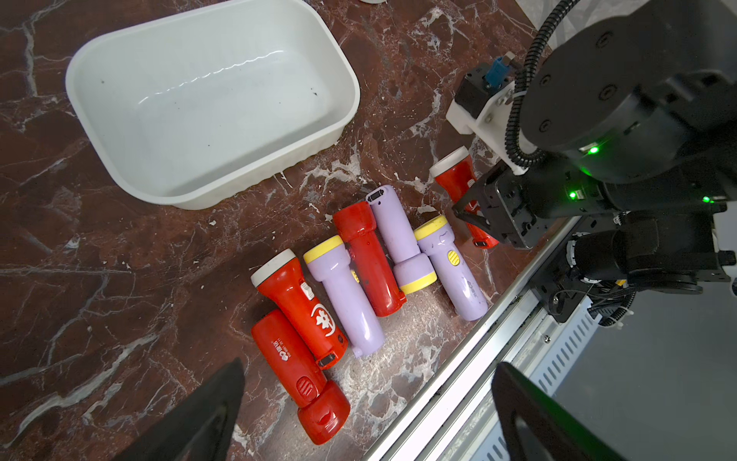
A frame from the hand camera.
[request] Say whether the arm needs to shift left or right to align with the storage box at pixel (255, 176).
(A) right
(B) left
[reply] (B)
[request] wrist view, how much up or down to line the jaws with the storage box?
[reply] Up by 0.5 inches.
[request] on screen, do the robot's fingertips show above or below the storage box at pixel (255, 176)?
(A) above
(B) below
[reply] (B)
